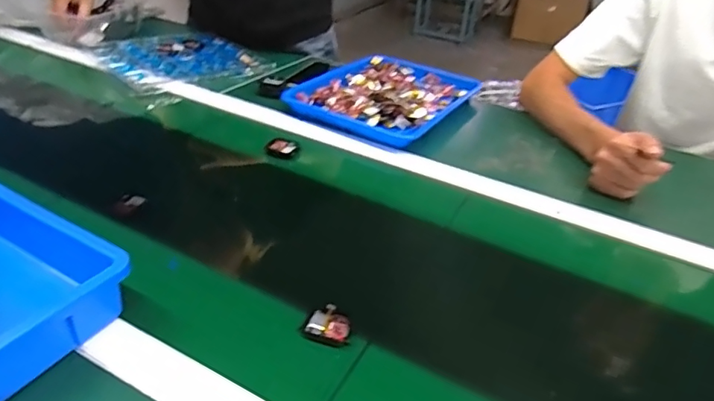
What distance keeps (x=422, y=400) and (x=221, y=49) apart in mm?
753

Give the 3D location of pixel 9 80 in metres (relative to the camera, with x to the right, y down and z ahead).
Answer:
(-0.723, -0.249, 1.057)

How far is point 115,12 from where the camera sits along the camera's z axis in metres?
1.01

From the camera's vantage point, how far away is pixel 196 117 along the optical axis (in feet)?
4.38

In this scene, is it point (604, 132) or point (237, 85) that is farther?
point (237, 85)

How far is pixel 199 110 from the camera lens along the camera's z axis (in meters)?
1.33

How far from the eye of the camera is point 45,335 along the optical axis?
0.37m

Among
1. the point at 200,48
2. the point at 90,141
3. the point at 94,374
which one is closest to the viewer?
the point at 94,374

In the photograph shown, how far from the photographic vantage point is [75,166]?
1359 millimetres

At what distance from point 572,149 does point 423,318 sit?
0.68 meters

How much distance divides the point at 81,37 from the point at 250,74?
0.34 meters

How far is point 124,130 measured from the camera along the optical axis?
1343mm

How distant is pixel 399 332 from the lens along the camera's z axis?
1.33m

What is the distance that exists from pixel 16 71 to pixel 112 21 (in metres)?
0.24

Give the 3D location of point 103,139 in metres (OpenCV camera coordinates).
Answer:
(-0.675, -0.162, 1.355)

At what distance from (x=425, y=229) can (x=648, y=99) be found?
583 millimetres

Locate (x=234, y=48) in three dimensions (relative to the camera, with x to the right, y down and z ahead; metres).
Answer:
(-0.246, -0.305, 1.020)

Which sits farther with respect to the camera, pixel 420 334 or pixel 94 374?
pixel 420 334

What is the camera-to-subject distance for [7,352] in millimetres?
352

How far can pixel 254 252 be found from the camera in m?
1.37

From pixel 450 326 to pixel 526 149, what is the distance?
24.21 inches

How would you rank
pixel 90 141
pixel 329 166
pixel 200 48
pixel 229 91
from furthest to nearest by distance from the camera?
1. pixel 90 141
2. pixel 329 166
3. pixel 200 48
4. pixel 229 91

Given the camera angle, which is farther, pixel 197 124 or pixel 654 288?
pixel 197 124
